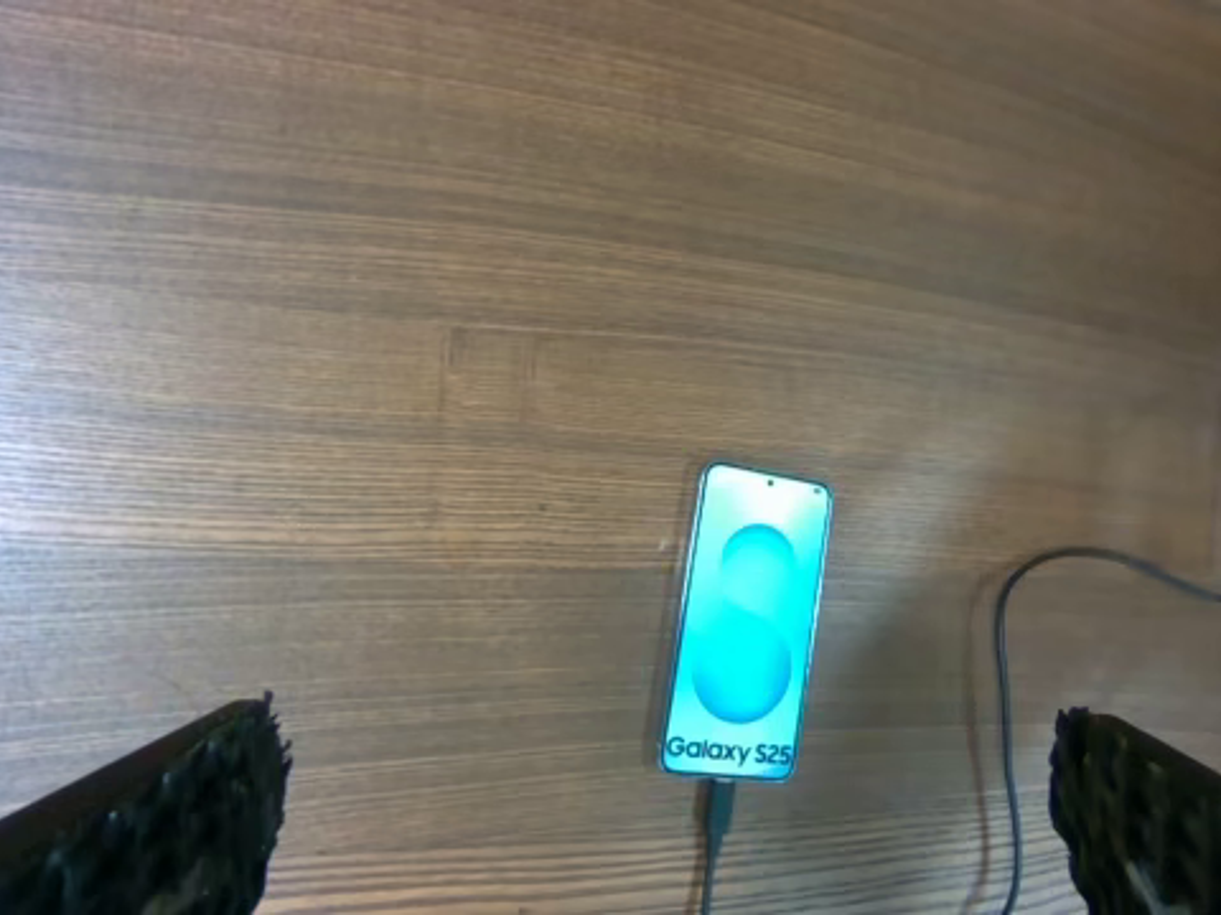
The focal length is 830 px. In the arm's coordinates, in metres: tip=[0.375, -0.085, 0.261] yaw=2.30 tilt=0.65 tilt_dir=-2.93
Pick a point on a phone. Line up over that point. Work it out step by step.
Phone: at (746, 626)
Spot straight below the gripper: (453, 597)
Offset right in the picture ≈ 0.136 m
Offset up in the picture ≈ -0.016 m
Picture right, in the arm's axes = (cos(yaw), sin(yaw)) = (cos(2.30), sin(2.30)) = (-0.666, 0.746)
Picture up, in the arm's axes = (-sin(yaw), cos(yaw)) = (-0.746, -0.666)
Move = offset right · picture right + offset up · picture up = 0.136 · (-0.666, 0.746) + (-0.016) · (-0.746, -0.666) = (-0.079, 0.112) m
Target = tip + move = (0.375, -0.085) + (-0.079, 0.112) = (0.296, 0.027) m
Length of the move = √((-0.079)² + 0.112²) = 0.137 m
Lined up to begin with (within 0.02 m)? 0.137 ≥ 0.02, so no
